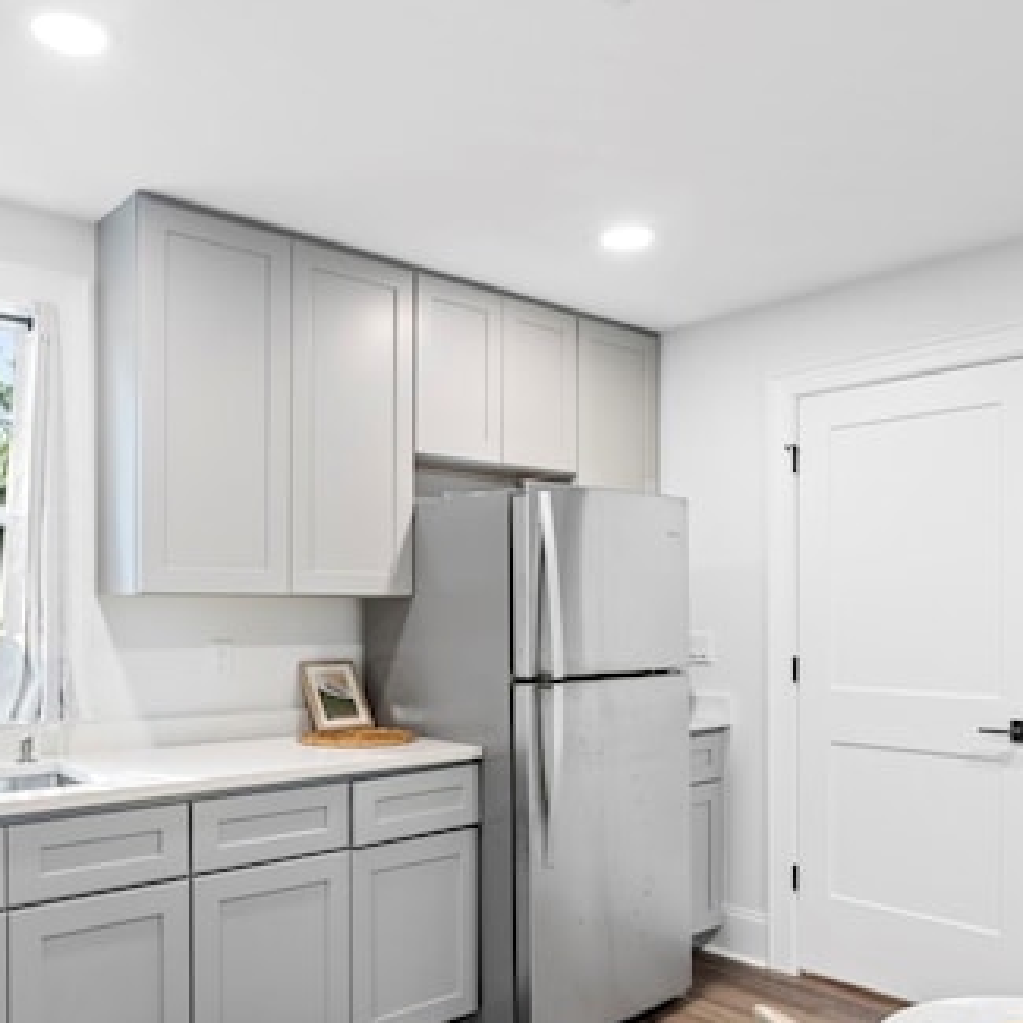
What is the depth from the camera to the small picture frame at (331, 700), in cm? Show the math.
Edges: (299, 664), (372, 726)
Actual span across the view ≈ 32.2 cm
Span in the image = √((372 − 299)² + (726 − 664)²) = 96 px
Focal length ≈ 1060 px
Distance from the camera = focal length × actual span ÷ span in the image = 1060 × 32.2 ÷ 96 = 355.5 cm
